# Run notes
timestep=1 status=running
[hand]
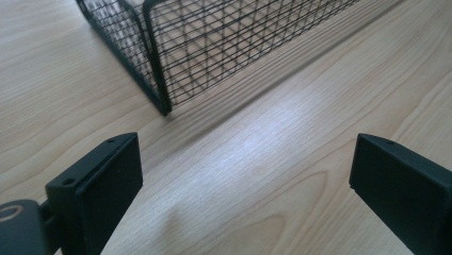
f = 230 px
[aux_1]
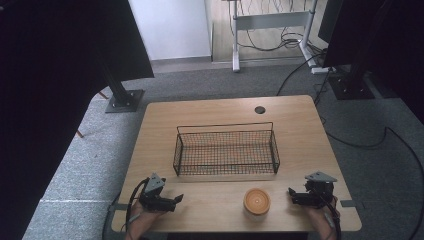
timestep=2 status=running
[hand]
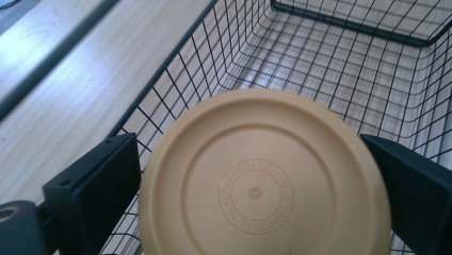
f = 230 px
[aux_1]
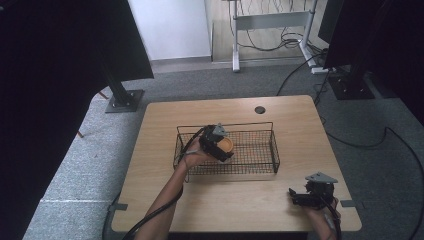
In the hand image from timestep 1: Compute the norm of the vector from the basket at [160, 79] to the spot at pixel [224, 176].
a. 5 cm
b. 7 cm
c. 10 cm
b. 7 cm

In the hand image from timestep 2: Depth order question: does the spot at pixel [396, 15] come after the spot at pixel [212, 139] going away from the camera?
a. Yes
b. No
a. Yes

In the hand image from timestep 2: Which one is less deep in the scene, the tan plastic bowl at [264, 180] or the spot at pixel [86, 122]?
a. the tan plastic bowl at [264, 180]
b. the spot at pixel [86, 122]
a. the tan plastic bowl at [264, 180]

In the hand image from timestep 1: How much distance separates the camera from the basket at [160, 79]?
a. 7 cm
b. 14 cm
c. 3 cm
b. 14 cm

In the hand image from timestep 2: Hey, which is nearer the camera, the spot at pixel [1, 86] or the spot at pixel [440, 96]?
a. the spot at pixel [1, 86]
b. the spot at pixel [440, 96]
b. the spot at pixel [440, 96]

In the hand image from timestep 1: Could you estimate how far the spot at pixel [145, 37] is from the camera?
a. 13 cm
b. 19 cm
a. 13 cm

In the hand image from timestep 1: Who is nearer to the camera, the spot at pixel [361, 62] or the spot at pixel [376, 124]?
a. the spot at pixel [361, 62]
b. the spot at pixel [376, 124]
b. the spot at pixel [376, 124]

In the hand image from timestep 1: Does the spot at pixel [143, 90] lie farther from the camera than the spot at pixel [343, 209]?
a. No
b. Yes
b. Yes

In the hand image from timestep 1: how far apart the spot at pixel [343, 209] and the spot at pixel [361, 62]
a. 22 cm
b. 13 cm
b. 13 cm

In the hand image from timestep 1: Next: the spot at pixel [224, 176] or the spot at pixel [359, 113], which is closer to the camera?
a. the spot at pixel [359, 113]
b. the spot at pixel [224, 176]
b. the spot at pixel [224, 176]

